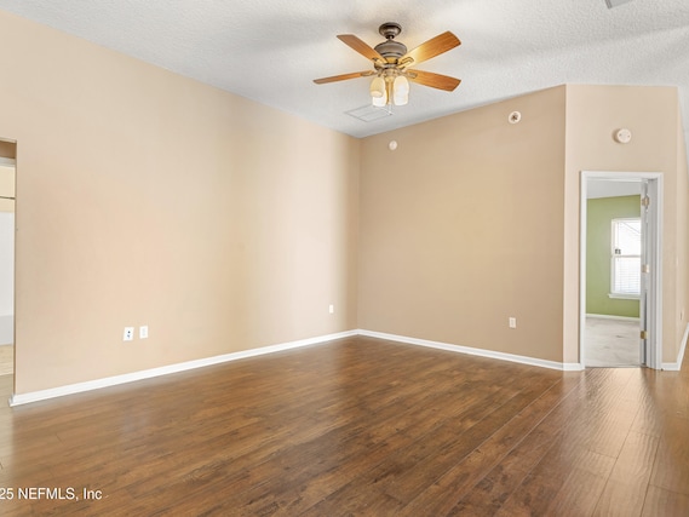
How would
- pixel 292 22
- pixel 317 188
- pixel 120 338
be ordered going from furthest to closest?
1. pixel 317 188
2. pixel 120 338
3. pixel 292 22

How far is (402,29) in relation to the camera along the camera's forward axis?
3.04 m

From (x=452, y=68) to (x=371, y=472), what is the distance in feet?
11.6

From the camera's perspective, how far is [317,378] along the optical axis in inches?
146

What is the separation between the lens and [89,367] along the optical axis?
11.1 ft

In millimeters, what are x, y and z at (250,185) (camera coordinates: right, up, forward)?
(-1131, 874, 4581)

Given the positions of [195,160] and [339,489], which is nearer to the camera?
[339,489]

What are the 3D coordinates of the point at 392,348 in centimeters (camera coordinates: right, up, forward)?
(65, -119, 500)

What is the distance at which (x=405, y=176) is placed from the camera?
543 cm

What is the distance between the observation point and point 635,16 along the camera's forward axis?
277cm

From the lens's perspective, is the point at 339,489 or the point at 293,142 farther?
the point at 293,142

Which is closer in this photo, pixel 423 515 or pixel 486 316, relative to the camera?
pixel 423 515

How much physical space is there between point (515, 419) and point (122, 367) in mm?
3414

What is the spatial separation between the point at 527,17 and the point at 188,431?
389cm

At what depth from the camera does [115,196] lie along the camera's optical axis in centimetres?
354

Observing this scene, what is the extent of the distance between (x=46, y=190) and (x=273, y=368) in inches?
101

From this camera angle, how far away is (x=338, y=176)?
5709mm

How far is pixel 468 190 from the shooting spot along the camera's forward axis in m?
4.79

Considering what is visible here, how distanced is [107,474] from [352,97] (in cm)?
407

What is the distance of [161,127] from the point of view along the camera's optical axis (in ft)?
12.6

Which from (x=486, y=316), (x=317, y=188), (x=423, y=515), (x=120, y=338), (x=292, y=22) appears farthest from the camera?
(x=317, y=188)

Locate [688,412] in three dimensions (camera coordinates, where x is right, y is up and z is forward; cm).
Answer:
(266, -119, 283)

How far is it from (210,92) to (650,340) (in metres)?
5.49
